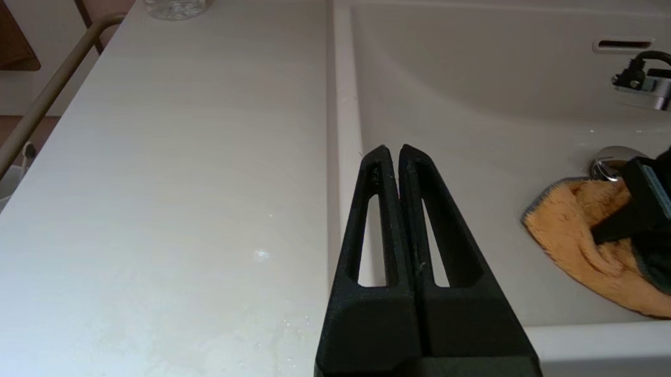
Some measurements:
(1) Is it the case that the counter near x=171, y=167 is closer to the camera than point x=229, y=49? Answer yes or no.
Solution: Yes.
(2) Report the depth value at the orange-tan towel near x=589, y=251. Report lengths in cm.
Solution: Maybe 33.7 cm.
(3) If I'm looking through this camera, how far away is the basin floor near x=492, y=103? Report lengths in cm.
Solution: Depth: 46.5 cm.
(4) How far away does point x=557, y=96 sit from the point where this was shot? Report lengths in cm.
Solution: 45.9 cm from the camera.
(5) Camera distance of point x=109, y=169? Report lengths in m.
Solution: 0.331 m or so.
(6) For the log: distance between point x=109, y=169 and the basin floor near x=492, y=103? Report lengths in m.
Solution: Approximately 0.385 m.
